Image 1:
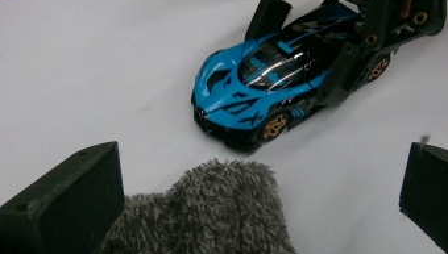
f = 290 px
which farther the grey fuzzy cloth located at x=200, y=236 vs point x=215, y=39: Point x=215, y=39
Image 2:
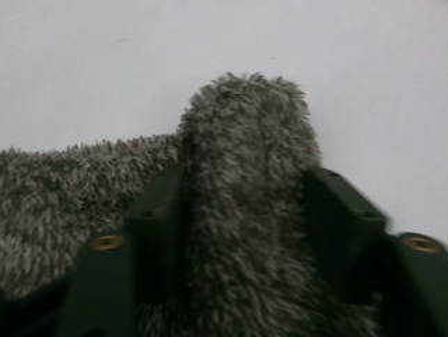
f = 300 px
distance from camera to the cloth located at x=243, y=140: 8.7 cm
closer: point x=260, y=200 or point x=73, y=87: Point x=260, y=200
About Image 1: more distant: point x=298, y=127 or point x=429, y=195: Point x=298, y=127
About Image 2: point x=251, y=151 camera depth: 8.8 cm
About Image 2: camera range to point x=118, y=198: 10.0 cm
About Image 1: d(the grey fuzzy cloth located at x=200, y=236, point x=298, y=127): 9.9 cm
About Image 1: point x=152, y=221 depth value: 14.1 cm
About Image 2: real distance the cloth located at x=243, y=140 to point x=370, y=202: 3.7 cm
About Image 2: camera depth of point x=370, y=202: 7.6 cm
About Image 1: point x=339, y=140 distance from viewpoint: 17.3 cm
